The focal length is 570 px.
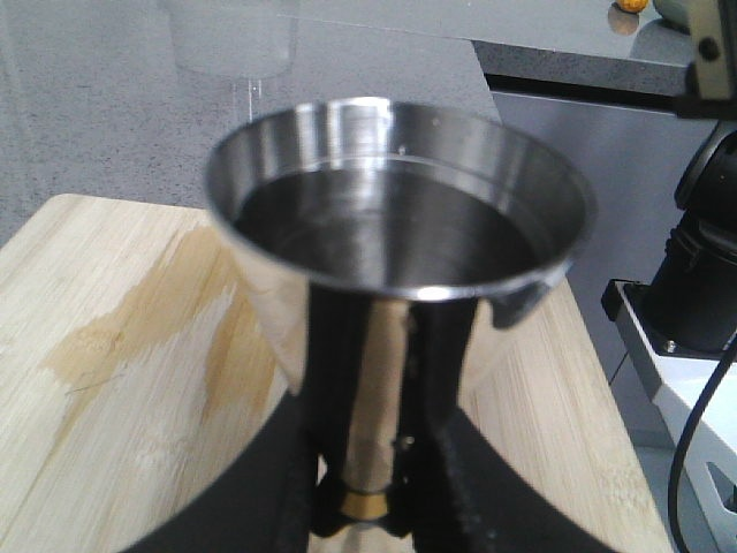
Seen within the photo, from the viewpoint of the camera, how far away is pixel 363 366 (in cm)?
7.0

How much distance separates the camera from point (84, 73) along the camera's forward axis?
1.591 ft

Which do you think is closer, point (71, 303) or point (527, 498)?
point (527, 498)

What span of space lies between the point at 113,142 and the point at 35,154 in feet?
0.159

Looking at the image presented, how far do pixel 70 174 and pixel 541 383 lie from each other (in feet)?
0.990

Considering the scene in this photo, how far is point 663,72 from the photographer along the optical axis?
74.7 cm

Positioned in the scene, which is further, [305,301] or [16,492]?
[16,492]

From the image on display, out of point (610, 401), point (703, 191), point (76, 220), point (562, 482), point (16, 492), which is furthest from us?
point (703, 191)

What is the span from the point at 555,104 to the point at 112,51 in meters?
0.556

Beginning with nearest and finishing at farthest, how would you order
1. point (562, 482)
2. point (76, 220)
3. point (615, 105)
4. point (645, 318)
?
point (562, 482) → point (76, 220) → point (645, 318) → point (615, 105)

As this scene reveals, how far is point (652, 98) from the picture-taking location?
0.777m

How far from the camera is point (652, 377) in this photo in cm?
42.7

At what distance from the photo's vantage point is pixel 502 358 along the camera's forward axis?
24.6cm

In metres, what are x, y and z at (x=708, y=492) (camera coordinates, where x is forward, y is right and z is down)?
(0.388, 0.230, 0.162)

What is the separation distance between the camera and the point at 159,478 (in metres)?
0.185

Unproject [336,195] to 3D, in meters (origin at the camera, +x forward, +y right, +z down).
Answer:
(0.111, -0.006, -0.011)

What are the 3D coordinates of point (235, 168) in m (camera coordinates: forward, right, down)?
(0.094, -0.022, -0.014)

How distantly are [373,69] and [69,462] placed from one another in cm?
48.9

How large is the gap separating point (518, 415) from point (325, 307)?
0.181 m

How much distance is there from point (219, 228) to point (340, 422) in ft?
0.106

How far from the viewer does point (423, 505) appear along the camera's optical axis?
7.2 cm

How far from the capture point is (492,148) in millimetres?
104

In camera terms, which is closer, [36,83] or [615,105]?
[36,83]
